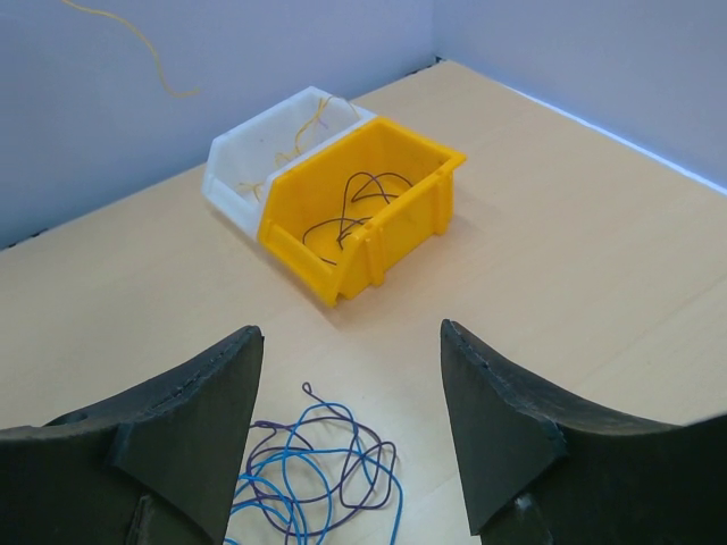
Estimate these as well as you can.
Horizontally speaking, is the white plastic bin seen at <248, 156> right of the tool tip? Return a boolean. False
Would the hand remain short of the white plastic bin seen at <248, 156> following a 7 inches forward move along its axis? Return a boolean. True
How far does the TCP still need to travel forward to reach the level of the yellow plastic bin seen at <349, 210>? No need to be exact. About 11 inches.
What direction, left or right, puts the gripper in line with the yellow plastic bin seen at <349, 210>? Left!
